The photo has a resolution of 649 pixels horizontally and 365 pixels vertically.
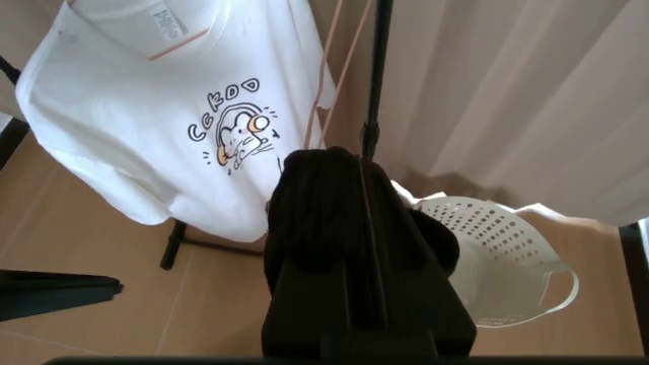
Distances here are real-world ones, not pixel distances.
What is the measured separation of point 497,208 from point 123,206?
1048mm

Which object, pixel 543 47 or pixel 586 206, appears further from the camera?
pixel 586 206

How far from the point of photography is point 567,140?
0.893m

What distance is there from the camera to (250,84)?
633mm

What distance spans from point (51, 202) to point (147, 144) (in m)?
1.321

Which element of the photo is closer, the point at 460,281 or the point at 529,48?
the point at 529,48

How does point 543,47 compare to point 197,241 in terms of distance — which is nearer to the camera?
point 543,47

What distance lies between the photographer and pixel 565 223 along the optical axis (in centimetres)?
137.2

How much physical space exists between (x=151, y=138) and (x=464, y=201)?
0.937 meters

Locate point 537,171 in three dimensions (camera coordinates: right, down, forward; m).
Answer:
(0.692, -0.039, 1.059)

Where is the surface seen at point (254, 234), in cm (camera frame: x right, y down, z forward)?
(-21.4, 15.8, 103.0)

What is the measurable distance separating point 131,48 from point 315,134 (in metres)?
0.481

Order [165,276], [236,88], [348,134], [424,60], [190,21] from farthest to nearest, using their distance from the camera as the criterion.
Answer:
[165,276]
[348,134]
[424,60]
[236,88]
[190,21]

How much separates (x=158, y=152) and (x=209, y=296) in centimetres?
85.1

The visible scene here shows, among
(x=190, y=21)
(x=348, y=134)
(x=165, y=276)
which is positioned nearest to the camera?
(x=190, y=21)

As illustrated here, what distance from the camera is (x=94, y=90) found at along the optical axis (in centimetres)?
46.4

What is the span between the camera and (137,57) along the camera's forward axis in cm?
46.6

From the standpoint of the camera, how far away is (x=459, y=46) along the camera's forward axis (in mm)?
719

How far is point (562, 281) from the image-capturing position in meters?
0.960

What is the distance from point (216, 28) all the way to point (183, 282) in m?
1.096

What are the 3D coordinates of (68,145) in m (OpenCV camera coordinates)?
(-0.364, -0.055, 0.468)

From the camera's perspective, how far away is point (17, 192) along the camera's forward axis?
1.533 m

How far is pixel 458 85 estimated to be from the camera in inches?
31.88
